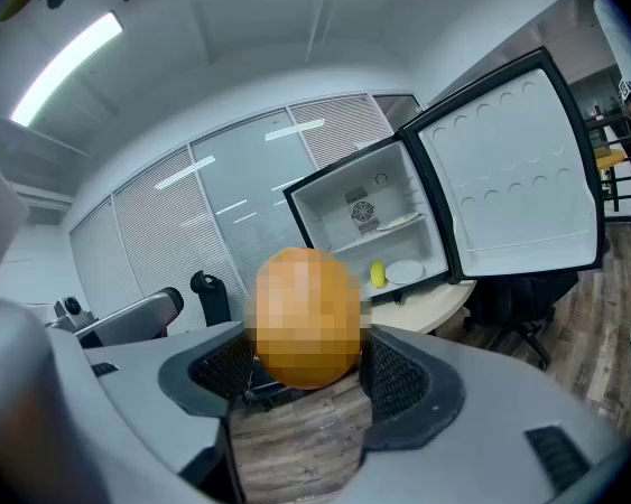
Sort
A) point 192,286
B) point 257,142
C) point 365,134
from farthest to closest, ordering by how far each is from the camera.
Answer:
point 365,134
point 257,142
point 192,286

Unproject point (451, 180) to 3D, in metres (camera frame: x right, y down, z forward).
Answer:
(0.333, -0.169, 0.335)

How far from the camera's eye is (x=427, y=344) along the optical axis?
57mm

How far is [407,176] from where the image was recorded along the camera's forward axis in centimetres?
47.4

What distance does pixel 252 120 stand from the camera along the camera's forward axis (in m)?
1.432

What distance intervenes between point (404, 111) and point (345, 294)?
2.937 metres

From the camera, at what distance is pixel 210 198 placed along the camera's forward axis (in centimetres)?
138.4

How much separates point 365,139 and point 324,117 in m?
0.528

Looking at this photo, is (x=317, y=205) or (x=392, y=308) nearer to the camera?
(x=392, y=308)

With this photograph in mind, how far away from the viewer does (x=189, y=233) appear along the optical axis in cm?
136.1

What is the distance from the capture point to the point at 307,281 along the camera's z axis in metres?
0.081

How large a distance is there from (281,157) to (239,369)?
1.771 meters

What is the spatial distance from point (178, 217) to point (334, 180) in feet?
5.219

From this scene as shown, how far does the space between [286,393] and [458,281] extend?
1.279m

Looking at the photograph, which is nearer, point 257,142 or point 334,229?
point 334,229

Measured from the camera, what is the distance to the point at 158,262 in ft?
4.282

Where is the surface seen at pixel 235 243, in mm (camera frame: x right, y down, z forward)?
(-717, -73, 1432)

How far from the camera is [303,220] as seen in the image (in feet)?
1.764

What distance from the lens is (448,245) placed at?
0.406 m

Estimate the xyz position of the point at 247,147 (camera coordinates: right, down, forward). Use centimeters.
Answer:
(-67.3, -104.3, 143.6)

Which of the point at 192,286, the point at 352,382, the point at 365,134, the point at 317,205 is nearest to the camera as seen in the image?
the point at 317,205

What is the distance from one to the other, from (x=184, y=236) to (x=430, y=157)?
1840mm

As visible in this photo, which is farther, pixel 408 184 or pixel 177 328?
pixel 177 328
